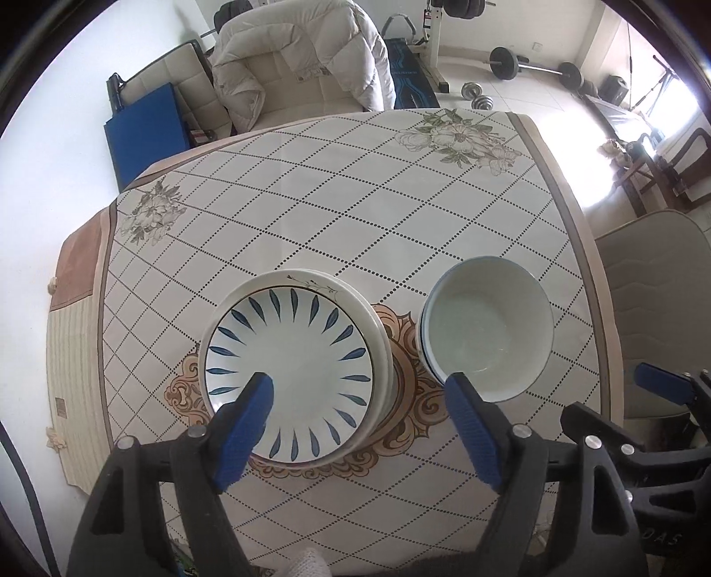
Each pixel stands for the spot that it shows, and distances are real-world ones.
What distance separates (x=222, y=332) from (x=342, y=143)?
1.022ft

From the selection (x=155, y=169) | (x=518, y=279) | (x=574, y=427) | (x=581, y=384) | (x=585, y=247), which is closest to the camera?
(x=574, y=427)

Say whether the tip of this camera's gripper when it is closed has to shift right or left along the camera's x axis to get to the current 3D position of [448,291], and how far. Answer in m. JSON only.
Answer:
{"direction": "right", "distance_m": 0.078}

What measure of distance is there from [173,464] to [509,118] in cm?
58.2

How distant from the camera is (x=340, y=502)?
25.8 cm

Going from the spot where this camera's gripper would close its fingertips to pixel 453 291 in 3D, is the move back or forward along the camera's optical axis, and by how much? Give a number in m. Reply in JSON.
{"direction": "forward", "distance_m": 0.098}

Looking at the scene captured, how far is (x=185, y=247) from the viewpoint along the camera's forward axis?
348 millimetres

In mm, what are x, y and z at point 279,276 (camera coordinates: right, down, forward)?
(-81, -27, 275)

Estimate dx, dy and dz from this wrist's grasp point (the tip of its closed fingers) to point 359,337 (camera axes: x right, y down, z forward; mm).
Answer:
(2, -2, 124)

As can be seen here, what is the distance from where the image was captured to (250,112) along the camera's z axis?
28.67 inches

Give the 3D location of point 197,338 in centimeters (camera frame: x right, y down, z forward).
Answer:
(-21.4, 4.9, 31.6)

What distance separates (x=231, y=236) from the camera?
342mm

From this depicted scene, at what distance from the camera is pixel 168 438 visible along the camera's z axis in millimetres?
290

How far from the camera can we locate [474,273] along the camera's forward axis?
21.4 centimetres

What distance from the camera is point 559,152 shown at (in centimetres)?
113.3

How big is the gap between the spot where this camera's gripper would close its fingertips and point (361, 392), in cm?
13.2

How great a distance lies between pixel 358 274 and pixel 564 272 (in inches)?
10.96

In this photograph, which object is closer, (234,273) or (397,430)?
(397,430)

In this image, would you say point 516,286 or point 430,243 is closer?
point 516,286

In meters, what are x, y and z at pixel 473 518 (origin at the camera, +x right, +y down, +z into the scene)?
(0.145, 0.269, 0.236)

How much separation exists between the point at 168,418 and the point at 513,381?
16.88 inches

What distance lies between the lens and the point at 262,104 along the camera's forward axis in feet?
2.349

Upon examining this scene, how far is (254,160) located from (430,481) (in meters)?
0.511

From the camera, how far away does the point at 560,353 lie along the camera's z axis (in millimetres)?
269

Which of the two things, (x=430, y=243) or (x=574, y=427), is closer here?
(x=574, y=427)

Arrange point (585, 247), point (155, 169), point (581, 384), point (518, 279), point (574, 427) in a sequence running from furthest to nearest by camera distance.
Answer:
point (155, 169)
point (585, 247)
point (581, 384)
point (518, 279)
point (574, 427)

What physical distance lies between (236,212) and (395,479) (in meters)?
0.406
